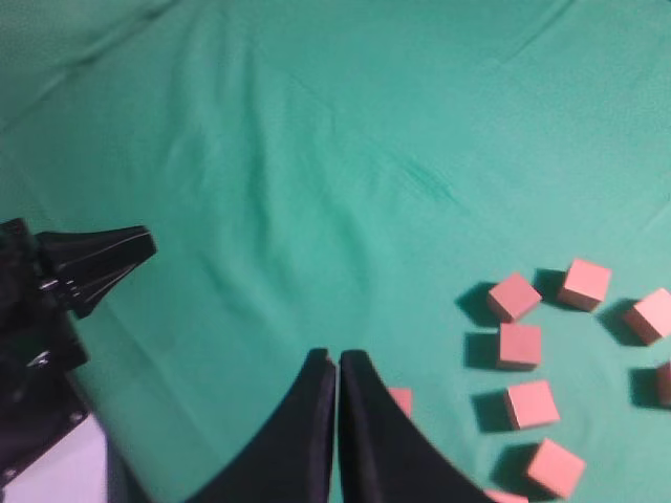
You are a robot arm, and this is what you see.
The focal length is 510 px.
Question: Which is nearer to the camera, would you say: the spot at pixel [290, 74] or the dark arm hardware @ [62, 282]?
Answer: The dark arm hardware @ [62, 282].

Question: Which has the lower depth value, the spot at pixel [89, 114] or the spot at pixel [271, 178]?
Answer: The spot at pixel [271, 178].

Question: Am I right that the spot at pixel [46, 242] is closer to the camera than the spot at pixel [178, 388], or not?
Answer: Yes.

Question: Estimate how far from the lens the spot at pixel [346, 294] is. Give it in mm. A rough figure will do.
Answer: Around 483 millimetres.

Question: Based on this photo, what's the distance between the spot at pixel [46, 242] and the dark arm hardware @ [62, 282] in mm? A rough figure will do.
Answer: Around 31 millimetres.

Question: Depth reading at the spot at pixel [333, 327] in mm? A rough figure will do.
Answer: Around 470 millimetres.

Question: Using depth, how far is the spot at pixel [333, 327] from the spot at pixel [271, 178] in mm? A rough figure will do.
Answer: Around 187 millimetres.

